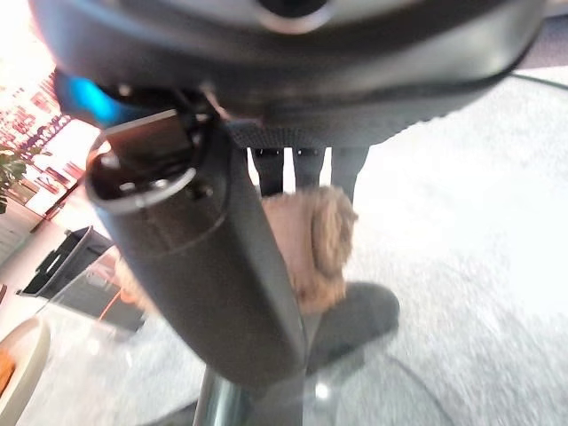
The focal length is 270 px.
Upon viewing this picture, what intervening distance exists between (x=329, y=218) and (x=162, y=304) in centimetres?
7.4

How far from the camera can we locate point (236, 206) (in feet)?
0.221

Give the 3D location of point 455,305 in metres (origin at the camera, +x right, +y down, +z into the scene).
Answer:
(0.286, 0.140, 0.442)

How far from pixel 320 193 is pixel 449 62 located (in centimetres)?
7.8

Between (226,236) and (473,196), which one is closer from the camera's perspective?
(226,236)

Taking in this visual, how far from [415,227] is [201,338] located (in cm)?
57.9

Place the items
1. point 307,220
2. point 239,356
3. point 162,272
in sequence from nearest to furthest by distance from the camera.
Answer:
point 162,272
point 239,356
point 307,220

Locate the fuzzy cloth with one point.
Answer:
(310, 239)

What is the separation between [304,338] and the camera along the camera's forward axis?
0.355ft

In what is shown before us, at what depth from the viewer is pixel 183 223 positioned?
0.059m

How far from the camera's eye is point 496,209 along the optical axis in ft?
1.624

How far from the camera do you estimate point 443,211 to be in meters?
0.555

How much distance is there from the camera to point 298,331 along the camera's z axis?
0.101 meters

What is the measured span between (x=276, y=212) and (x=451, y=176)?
0.613m

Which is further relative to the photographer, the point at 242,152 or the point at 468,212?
the point at 468,212

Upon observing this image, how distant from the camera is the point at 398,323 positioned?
47.2 cm

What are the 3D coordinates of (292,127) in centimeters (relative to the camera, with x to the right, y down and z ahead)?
(0.2, -2.2, 6.3)

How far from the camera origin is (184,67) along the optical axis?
4.7cm
